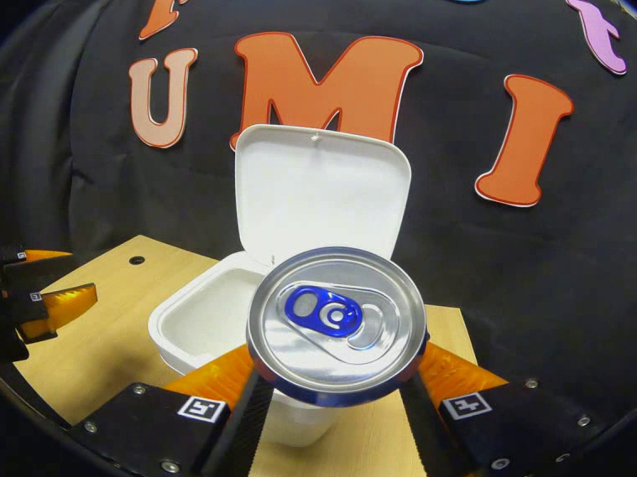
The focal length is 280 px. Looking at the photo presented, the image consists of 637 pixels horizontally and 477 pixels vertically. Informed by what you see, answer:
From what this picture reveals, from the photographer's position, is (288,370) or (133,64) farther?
(133,64)

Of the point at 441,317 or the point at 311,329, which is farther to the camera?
the point at 441,317

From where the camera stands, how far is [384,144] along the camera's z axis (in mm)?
219

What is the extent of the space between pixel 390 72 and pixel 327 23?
0.156 metres

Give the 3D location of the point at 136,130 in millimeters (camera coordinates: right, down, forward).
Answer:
(-505, -323, 553)

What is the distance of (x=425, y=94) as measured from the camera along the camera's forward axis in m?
0.366

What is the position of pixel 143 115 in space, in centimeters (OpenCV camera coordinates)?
(-46.5, -35.3, 52.0)

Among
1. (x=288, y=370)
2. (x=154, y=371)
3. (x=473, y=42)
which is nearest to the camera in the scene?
(x=288, y=370)

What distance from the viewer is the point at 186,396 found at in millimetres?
70

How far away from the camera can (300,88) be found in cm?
40.1

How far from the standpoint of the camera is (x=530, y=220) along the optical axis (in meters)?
0.437

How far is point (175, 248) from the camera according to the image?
770 mm

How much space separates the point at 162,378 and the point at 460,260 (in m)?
0.666

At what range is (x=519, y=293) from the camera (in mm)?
533

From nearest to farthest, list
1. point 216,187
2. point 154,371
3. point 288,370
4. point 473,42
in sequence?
point 288,370, point 473,42, point 154,371, point 216,187

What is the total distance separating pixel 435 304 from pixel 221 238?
601mm

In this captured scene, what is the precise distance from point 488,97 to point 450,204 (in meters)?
0.248

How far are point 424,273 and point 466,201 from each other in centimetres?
22.2

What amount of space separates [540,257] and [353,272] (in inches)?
24.44

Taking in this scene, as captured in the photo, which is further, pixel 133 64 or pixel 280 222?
pixel 133 64

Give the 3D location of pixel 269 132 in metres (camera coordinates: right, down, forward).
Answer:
(-0.051, -0.121, 0.251)

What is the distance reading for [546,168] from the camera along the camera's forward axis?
0.363 m

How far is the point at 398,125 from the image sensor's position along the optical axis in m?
0.412
